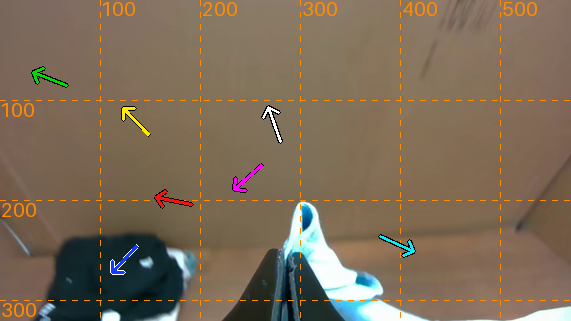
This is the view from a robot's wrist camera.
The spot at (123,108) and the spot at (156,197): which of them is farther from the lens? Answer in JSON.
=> {"answer": "spot at (156,197)"}
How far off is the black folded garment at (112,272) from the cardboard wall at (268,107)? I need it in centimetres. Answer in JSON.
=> {"answer_cm": 46.7}
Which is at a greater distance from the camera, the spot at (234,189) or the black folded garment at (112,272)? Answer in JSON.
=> {"answer": "spot at (234,189)"}
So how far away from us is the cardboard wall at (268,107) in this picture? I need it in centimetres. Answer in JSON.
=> {"answer_cm": 59.3}
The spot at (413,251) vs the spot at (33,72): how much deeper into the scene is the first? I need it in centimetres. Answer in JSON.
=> {"answer_cm": 43.0}
